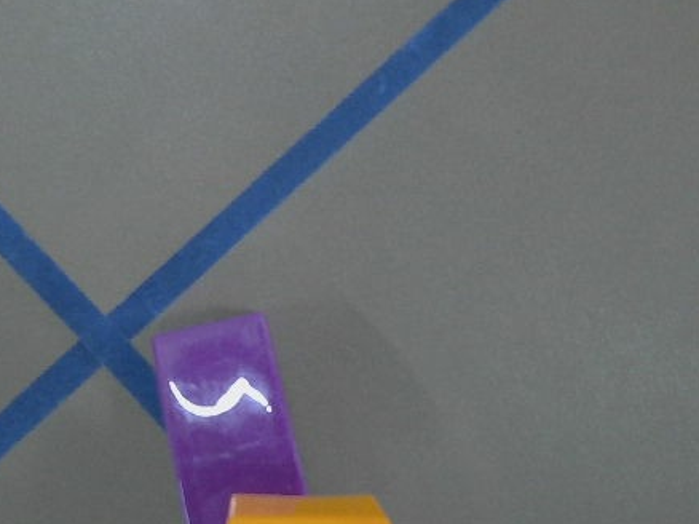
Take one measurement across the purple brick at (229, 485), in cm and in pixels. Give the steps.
Physical span ≈ 3.0 cm
Edges: (183, 495), (300, 470)
Apparent span = √((300 − 183)² + (495 − 470)²) = 120 px
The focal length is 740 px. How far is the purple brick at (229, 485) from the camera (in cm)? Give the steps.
Depth = focal length × physical span / apparent span = 740 × 3.0 / 120 = 18.5 cm
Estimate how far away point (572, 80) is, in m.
0.215
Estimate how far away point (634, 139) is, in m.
0.216
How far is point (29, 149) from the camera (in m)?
0.211
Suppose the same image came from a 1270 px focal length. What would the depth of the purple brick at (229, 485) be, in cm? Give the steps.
Depth = focal length × physical span / apparent span = 1270 × 3.0 / 120 = 31.8 cm
